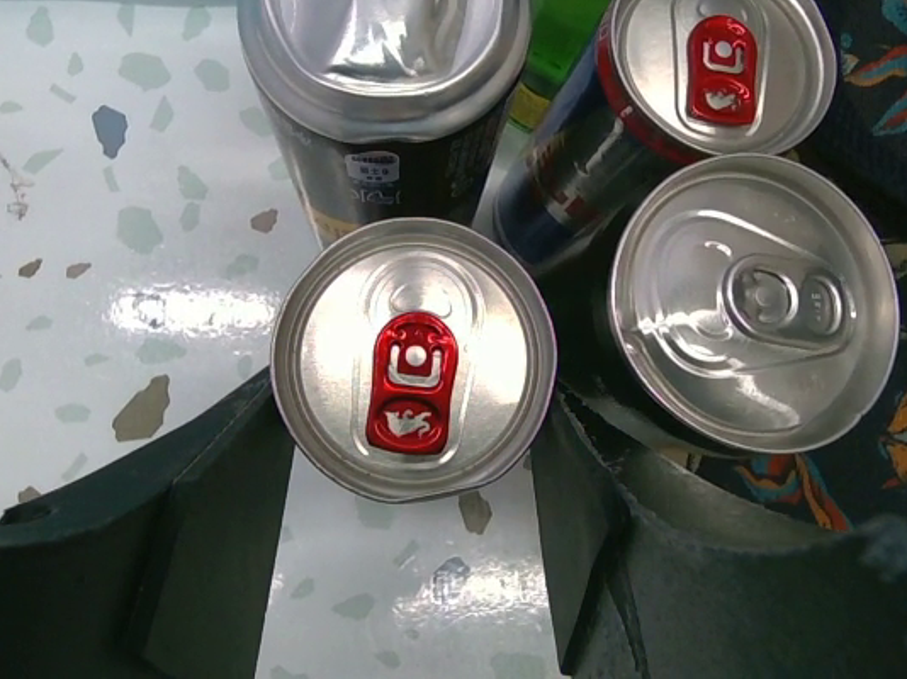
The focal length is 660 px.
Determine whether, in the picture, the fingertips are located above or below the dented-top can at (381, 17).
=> below
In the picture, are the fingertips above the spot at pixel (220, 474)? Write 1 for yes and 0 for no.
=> 1
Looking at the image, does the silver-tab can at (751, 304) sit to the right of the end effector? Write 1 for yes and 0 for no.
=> 1
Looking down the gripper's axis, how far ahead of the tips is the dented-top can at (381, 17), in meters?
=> 0.029 m
